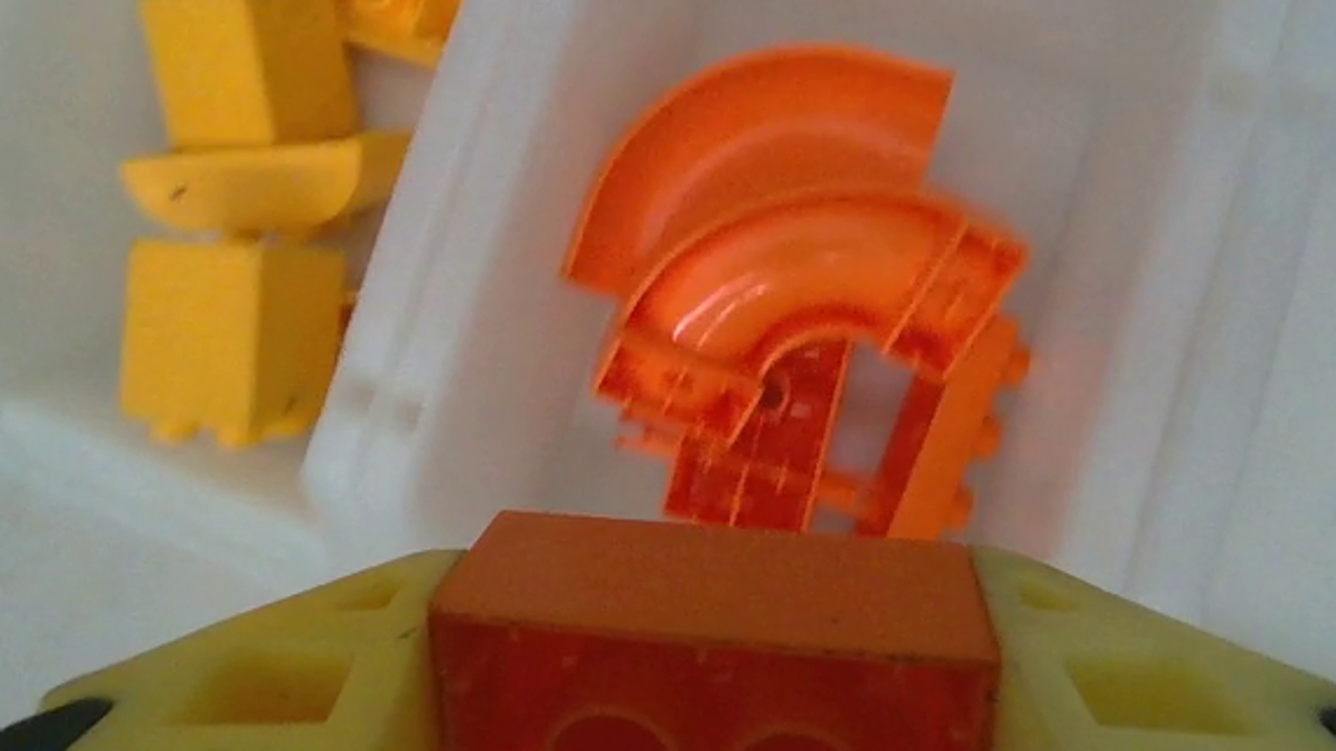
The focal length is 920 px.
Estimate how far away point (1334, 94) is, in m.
0.135
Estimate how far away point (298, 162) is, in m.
0.209
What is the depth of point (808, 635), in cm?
7.0
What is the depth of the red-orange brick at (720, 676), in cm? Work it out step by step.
Actual size ~ 4.2 cm
Endpoints: (436, 676), (997, 676)
Size in the image = 997 - 436 = 561 px
Depth = focal length * actual size / size in the image = 920 * 4.2 / 561 = 6.9 cm
